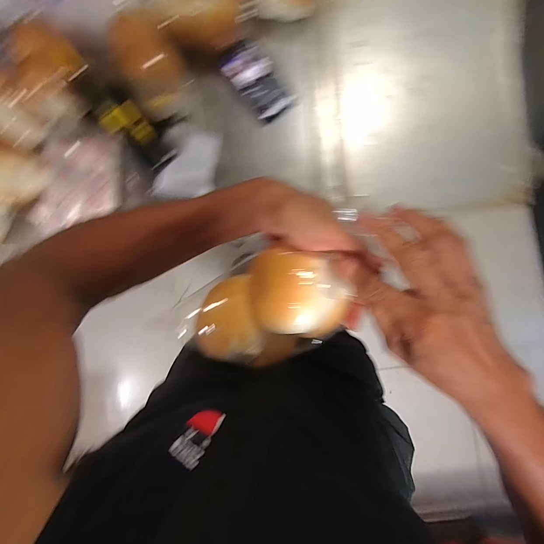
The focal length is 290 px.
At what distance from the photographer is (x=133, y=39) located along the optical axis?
1.755 ft

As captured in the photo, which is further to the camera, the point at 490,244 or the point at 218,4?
the point at 490,244

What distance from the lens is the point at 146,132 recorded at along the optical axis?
0.573m

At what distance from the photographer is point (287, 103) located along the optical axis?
0.590 meters

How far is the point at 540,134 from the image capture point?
1301mm

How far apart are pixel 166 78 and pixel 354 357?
59.3 cm

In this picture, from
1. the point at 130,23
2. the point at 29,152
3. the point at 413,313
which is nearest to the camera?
the point at 413,313

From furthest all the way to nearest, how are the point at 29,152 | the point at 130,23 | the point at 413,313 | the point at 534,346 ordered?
the point at 534,346
the point at 29,152
the point at 130,23
the point at 413,313

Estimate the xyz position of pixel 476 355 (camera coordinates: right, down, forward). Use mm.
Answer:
(147, 60, 212)

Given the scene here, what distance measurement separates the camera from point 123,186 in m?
0.601

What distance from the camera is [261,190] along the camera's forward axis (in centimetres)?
25.8

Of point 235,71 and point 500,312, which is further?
point 500,312

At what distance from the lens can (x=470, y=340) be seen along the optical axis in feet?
0.685

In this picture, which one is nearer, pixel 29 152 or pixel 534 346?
pixel 29 152

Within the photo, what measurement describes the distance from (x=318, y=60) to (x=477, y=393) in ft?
2.055

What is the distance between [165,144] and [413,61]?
51.3 centimetres

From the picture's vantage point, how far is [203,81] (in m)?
0.579

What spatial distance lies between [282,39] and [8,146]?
1.881 feet

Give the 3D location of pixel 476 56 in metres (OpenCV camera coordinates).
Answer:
(0.395, -0.416, 0.569)

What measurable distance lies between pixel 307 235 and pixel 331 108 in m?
0.446

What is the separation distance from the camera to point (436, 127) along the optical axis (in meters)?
0.598

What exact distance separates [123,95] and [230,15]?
24.8 centimetres

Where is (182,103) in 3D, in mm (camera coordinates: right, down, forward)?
(-175, -329, 577)
